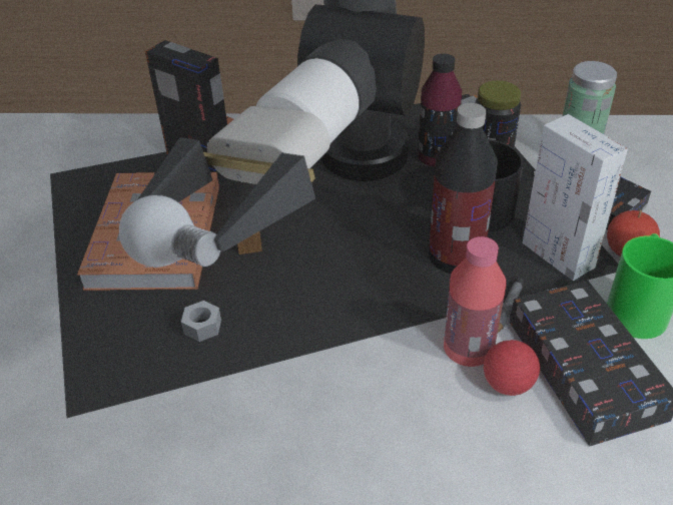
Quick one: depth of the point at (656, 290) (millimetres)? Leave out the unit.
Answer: 784
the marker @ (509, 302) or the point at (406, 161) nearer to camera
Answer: marker @ (509, 302)
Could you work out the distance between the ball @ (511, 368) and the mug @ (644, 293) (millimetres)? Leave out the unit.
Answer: 174
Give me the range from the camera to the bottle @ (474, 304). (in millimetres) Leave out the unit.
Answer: 749
